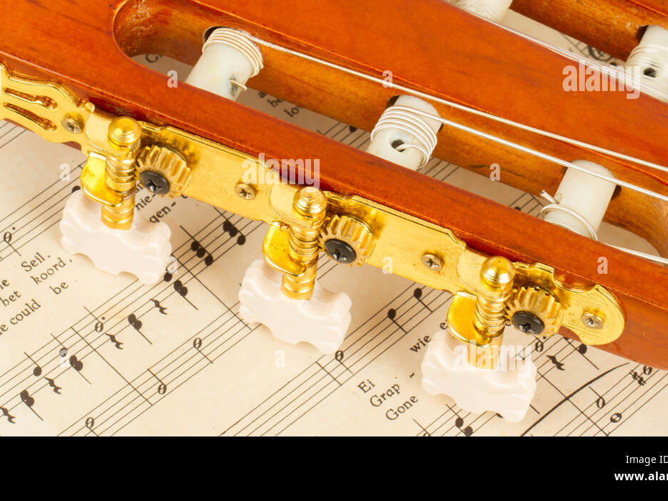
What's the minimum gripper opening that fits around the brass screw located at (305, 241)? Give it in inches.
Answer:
Approx. 0.2 inches.
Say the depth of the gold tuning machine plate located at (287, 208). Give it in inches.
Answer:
Approx. 11.8 inches.
